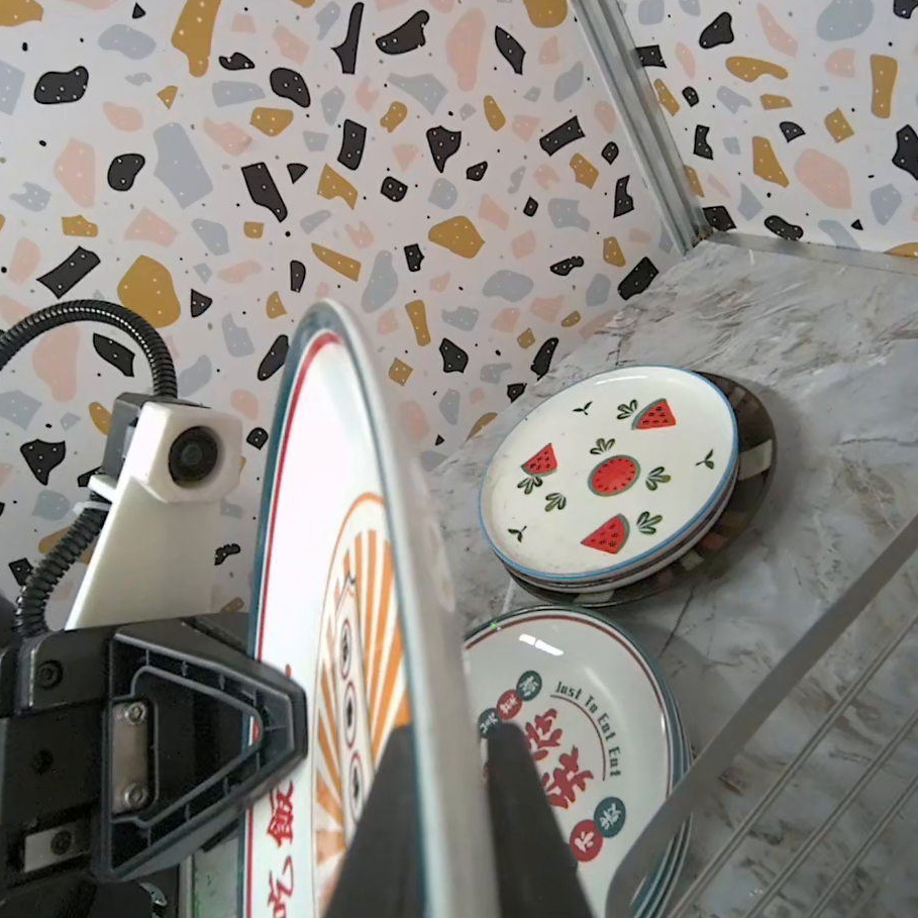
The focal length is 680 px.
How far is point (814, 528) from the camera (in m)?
0.43
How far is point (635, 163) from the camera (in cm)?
80.3
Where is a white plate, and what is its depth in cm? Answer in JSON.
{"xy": [609, 472], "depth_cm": 52.3}
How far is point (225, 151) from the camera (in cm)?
66.4
